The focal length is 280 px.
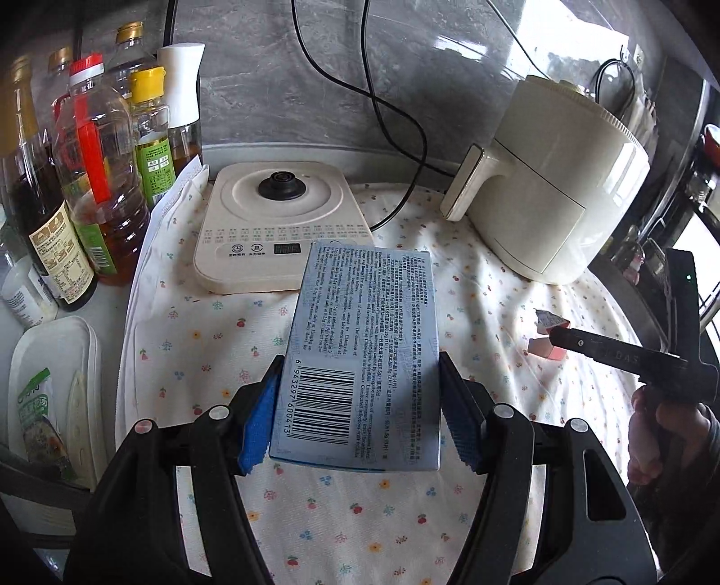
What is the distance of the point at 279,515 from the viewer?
120 millimetres

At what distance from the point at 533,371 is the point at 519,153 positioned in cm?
25.3

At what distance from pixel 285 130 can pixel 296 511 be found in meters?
0.416

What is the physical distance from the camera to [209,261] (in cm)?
20.5

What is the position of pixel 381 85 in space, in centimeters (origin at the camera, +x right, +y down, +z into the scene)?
(3.0, -28.0, 30.7)

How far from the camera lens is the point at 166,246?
22.1 cm

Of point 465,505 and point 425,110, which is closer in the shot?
point 465,505

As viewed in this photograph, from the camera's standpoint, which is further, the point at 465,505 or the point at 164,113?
the point at 164,113

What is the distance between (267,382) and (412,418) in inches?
2.19

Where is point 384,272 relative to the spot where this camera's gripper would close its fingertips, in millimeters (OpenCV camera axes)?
(12, -42, 2)

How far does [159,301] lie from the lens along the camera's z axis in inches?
7.22

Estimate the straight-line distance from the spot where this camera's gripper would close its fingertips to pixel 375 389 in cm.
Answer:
3.1

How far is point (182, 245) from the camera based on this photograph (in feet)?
0.777

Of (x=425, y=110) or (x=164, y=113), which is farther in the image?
(x=425, y=110)

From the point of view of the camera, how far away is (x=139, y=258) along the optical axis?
178mm

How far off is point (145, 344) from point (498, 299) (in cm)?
34.3

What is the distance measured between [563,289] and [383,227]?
0.956ft

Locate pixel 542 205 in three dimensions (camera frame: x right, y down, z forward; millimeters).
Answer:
(212, -95, 259)

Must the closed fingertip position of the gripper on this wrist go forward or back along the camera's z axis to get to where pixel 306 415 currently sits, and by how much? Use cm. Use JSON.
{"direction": "back", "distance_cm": 3.7}

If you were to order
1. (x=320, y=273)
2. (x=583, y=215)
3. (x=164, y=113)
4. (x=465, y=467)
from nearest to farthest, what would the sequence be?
(x=320, y=273)
(x=465, y=467)
(x=164, y=113)
(x=583, y=215)

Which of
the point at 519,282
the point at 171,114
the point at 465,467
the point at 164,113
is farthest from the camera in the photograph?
the point at 519,282

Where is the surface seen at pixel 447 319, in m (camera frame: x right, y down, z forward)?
(0.083, 0.030, 0.252)

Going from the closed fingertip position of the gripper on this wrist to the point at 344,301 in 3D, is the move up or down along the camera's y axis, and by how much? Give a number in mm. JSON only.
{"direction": "up", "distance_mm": 29}

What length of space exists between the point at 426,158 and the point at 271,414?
43.9 centimetres

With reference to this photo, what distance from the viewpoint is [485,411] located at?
0.250 feet

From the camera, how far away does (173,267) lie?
8.50 inches

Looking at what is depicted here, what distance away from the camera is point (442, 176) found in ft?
1.390
